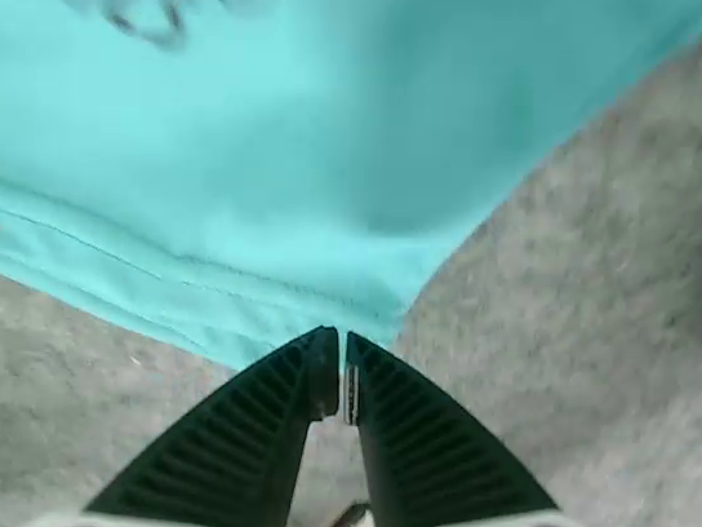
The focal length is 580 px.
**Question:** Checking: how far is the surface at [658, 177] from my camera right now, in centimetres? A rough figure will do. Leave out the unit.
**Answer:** 15

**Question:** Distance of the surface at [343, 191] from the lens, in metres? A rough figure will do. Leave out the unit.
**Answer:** 0.15

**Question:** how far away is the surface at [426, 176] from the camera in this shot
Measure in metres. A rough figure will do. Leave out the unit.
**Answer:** 0.15

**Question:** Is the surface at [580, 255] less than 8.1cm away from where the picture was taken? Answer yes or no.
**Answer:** No.

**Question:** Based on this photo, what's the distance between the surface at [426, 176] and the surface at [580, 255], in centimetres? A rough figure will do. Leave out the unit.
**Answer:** 6

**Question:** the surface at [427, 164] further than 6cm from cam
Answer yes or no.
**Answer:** Yes.

